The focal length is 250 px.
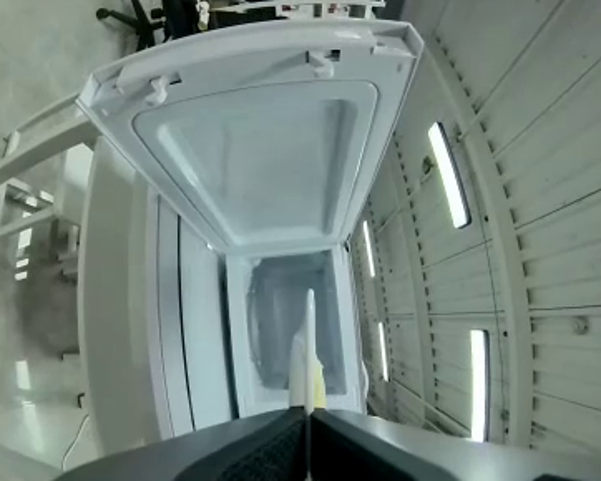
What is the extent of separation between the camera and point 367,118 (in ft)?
0.662

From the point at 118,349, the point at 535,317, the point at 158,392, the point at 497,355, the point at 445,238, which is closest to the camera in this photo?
the point at 158,392

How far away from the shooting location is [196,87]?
156 mm

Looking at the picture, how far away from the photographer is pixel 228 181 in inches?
10.61

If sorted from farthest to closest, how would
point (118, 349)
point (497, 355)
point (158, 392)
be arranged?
point (497, 355), point (118, 349), point (158, 392)

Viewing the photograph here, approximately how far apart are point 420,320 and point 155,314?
3.842 meters

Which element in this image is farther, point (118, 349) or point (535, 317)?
point (535, 317)

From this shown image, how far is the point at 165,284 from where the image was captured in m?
0.268

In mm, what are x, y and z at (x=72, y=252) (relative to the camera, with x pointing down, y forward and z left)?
(11, 790, 892)

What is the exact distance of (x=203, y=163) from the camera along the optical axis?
0.233 meters

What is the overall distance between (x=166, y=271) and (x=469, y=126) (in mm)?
2856

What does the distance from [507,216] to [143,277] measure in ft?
8.456

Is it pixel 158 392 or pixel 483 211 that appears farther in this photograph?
pixel 483 211

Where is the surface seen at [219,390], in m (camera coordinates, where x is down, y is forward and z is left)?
(0.244, 0.354, 0.135)

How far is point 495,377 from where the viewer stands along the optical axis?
1891mm

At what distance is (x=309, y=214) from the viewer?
359 mm

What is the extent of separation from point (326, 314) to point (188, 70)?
40.8cm

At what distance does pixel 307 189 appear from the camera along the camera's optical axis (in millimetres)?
305

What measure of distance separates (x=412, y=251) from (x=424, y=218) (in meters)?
0.544

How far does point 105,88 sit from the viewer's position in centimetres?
13.7

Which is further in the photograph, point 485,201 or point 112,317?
point 485,201

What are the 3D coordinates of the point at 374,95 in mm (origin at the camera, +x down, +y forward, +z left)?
(-112, 179, -55)

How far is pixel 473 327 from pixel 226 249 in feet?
9.708
